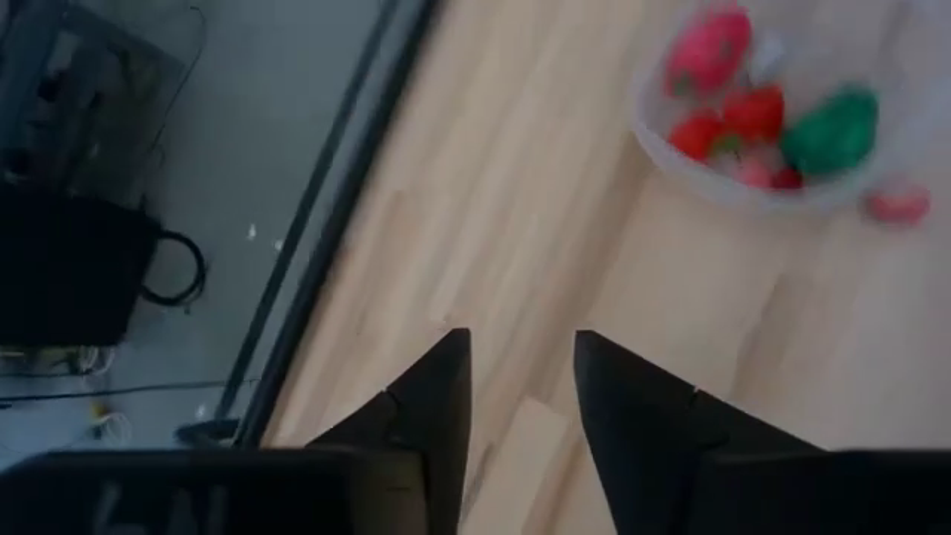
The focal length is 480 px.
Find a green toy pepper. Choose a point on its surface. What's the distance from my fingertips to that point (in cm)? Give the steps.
Where the fingertips would meet: at (523, 355), depth ≈ 11.0 cm
Green toy pepper: at (826, 143), depth ≈ 29.6 cm
Ahead = object depth - fingertip depth = 29.6 - 11.0 = 18.6 cm
Right of the fingertips ≈ 20.6 cm
Down from the fingertips ≈ -9.9 cm
Distance = √(ahead² + right² + down²) = √(18.6² + 20.6² + (-9.9)²) = 29.5 cm
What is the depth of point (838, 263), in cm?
31.6
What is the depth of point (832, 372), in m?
0.308
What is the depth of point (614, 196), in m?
0.393
